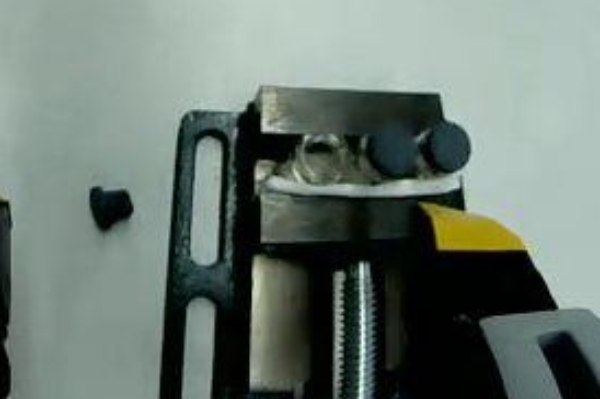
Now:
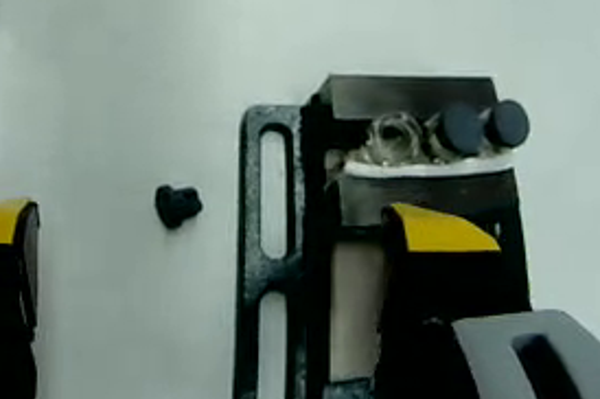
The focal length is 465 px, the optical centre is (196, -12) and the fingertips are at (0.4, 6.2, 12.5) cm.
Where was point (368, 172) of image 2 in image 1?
[293, 188]
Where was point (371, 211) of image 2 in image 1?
[294, 228]
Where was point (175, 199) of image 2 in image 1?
[106, 201]
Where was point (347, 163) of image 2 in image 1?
[271, 177]
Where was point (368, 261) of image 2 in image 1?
[290, 275]
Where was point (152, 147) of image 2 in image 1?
[96, 149]
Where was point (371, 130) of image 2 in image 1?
[299, 146]
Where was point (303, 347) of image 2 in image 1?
[229, 354]
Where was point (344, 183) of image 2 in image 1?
[267, 198]
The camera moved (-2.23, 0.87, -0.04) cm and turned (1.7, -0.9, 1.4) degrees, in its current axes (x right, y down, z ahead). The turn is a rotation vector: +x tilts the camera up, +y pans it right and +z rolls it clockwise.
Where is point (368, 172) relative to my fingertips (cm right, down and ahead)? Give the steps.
Same point in image 1: (293, 188)
Lens distortion: too large to triangulate
Depth ≈ 14.3 cm
Right of the camera ≈ 5.9 cm
Down from the camera ≈ 6.3 cm
From the fingertips = (right, down, depth) − fingertips = (5.9, 6.3, 14.3) − (0.4, 6.2, 12.5) = (5.5, 0.1, 1.8) cm
Between the fingers? no
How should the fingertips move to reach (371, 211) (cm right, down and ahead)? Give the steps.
Same point in image 1: (294, 228)
Lens distortion: too large to triangulate
Depth ≈ 13.7 cm
Right of the camera ≈ 5.9 cm
Down from the camera ≈ 7.6 cm
From the fingertips = (right, down, depth) − fingertips = (5.9, 7.6, 13.7) − (0.4, 6.2, 12.5) = (5.5, 1.4, 1.2) cm
Between the fingers? no
